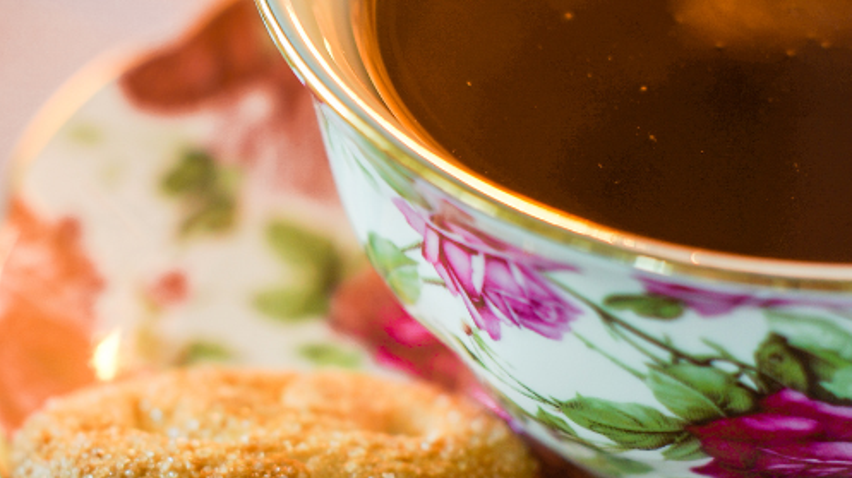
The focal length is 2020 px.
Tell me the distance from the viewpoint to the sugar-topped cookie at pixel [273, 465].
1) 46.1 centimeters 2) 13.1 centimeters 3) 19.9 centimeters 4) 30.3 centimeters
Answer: 3)
